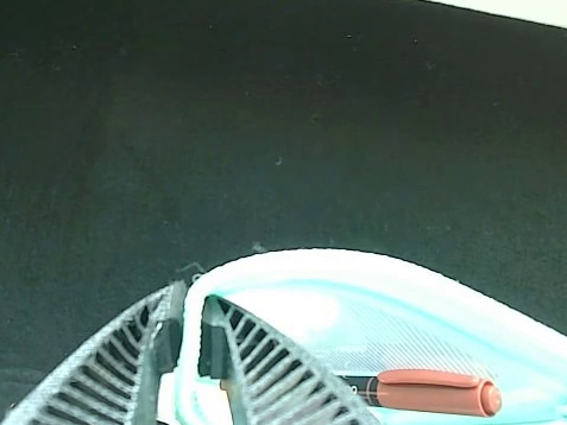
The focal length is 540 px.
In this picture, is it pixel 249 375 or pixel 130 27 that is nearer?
pixel 249 375

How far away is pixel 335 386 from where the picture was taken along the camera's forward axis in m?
0.096

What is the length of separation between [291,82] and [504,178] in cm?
11.4

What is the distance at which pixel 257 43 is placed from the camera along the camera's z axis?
28.2 centimetres

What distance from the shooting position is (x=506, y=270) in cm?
26.3

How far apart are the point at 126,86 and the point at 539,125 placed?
0.677 feet

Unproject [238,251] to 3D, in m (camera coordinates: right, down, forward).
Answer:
(-0.022, 0.019, 0.266)

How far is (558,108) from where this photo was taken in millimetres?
272

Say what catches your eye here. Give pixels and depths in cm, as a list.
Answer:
- red pen [438,392]: 15.2 cm

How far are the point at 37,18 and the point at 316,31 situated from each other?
5.87 inches

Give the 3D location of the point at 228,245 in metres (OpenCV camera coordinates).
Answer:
(-0.027, 0.016, 0.267)

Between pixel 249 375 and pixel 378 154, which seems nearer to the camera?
pixel 249 375

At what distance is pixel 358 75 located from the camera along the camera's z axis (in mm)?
278

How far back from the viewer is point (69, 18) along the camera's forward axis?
0.944 ft

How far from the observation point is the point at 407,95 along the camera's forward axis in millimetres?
275

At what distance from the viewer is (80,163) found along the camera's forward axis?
0.276m

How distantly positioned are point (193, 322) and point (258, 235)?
0.143 m

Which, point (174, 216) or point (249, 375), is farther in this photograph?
point (174, 216)
